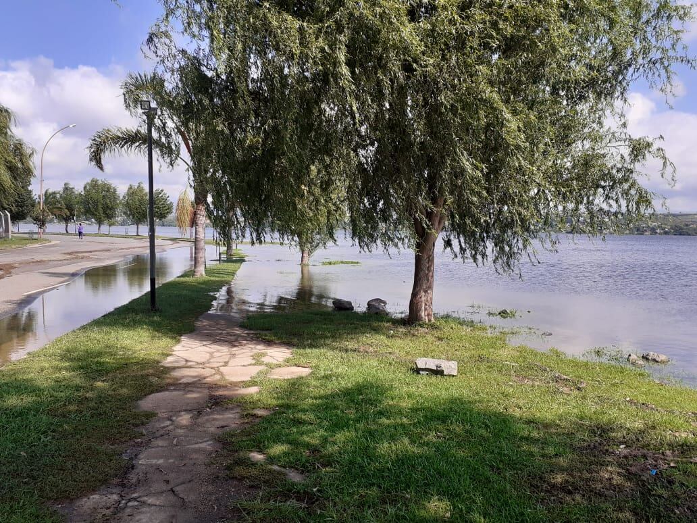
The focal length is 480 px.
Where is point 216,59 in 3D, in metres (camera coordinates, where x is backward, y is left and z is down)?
(-6.85, 1.88, -2.87)

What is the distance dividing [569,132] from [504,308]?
24.8 ft

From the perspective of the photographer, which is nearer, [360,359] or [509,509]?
[509,509]

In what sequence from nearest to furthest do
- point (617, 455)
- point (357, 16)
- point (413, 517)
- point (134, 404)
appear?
point (413, 517)
point (617, 455)
point (134, 404)
point (357, 16)

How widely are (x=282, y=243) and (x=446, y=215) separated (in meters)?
3.31

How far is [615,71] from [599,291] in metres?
13.3

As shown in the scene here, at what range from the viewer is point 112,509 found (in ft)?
10.5

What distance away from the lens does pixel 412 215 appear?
29.9 ft

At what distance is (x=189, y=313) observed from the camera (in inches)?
441

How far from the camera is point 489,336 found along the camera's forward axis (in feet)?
33.4

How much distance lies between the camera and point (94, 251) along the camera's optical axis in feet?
109

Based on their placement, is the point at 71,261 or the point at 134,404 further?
the point at 71,261

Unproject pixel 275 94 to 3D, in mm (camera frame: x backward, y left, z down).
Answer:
(-7121, 1073, -2470)

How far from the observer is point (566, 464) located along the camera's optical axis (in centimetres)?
382

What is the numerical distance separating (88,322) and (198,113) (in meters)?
5.09

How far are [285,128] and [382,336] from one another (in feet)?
14.8

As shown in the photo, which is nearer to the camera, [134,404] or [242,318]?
[134,404]

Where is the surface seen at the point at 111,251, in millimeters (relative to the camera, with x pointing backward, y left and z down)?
(-34125, 16763, -693)

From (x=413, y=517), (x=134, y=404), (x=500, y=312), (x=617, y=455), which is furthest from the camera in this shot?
(x=500, y=312)

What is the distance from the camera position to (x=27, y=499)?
3250 mm

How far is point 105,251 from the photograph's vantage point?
34.3 meters

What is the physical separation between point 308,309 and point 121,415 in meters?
8.29

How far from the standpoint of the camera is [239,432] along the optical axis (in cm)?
445
